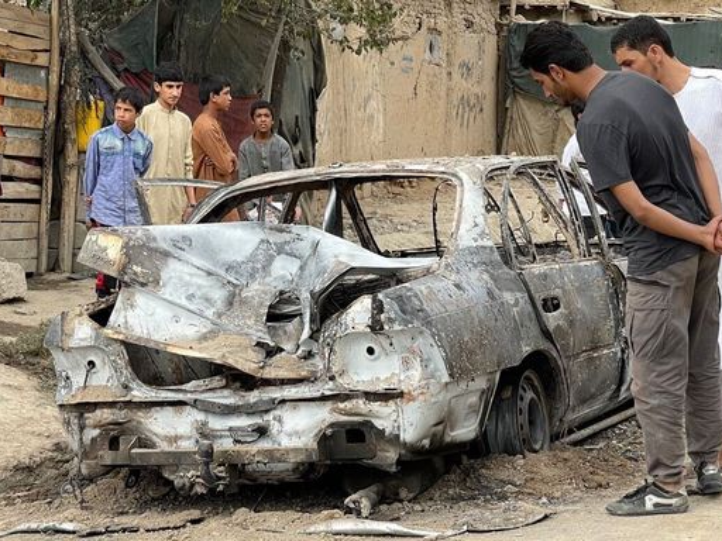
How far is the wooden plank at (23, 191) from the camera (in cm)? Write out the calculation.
Endpoints: (2, 190), (41, 190)
Physical size: about 33.4 cm
Size in pixels = 41 - 2 = 39 px
Focal length: about 1540 px
Distance from the camera = focal length * physical size / size in pixels = 1540 * 33.4 / 39 = 1318.9 cm
